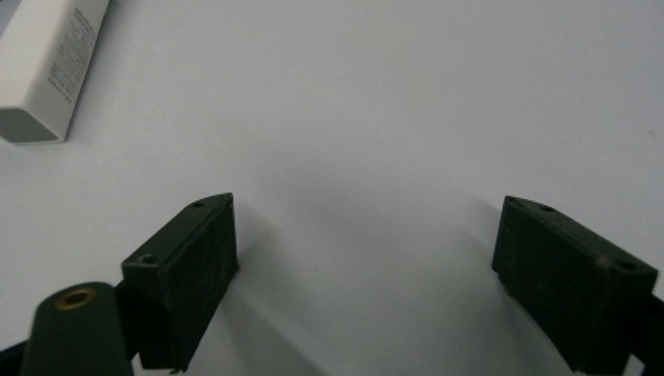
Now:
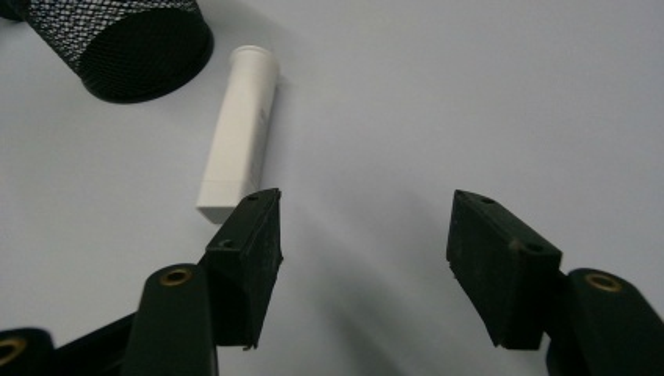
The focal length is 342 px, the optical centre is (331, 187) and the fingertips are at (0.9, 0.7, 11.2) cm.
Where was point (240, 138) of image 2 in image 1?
[39, 36]
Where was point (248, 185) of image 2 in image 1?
[46, 88]
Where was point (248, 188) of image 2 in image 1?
[46, 92]
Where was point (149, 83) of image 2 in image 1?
out of view
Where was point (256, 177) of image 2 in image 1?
[70, 92]
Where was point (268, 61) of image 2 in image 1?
out of view
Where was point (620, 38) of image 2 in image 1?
out of view
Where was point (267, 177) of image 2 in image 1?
[90, 100]
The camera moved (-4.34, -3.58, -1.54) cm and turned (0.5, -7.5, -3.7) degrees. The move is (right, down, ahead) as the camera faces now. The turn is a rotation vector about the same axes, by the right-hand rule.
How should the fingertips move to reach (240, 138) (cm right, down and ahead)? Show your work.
Match in image 1: (39, 36)
Lens distortion: small
Without the rotation = (39, 36) rotated by (-0.5, 7.5, 3.7) degrees = (119, 38)
Disparity in x = 119 - 240 = -121 px
Pixels from centre = 119 - 331 = -212 px
Depth = (focal length · move right - pixels from centre · move ahead) / disparity = (342 · (-4.34) - (-212) · (-1.54)) / (-121) = (-1484.28 - 326.48) / (-121) = -1810.76 / (-121) = 15.0 cm
Right of the camera = (x - centre x) · depth / focal length = (240 - 331) · 15.0 / 342 = -4.0 cm
Down from the camera = (y - centre y) · depth / focal length = (138 - 187) · 15.0 / 342 = -2.1 cm
From the fingertips = (right, down, depth) - fingertips = (-4.0, -2.1, 15.0) - (0.9, 0.7, 11.2) = (-4.9, -2.8, 3.8) cm
Between the fingers? no
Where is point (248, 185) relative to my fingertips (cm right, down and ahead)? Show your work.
Match in image 1: (46, 88)
Lens distortion: small
Without the rotation = (46, 88) rotated by (-0.5, 7.5, 3.7) degrees = (121, 85)
Disparity in x = 121 - 248 = -127 px
Pixels from centre = 121 - 331 = -210 px
Depth = (focal length · move right - pixels from centre · move ahead) / disparity = (342 · (-4.34) - (-210) · (-1.54)) / (-127) = (-1484.28 - 323.4) / (-127) = -1807.68 / (-127) = 14.2 cm
Right of the camera = (x - centre x) · depth / focal length = (248 - 331) · 14.2 / 342 = -3.4 cm
Down from the camera = (y - centre y) · depth / focal length = (185 - 187) · 14.2 / 342 = -0.1 cm
From the fingertips = (right, down, depth) - fingertips = (-3.4, -0.1, 14.2) - (0.9, 0.7, 11.2) = (-4.3, -0.8, 3.0) cm
Between the fingers? no
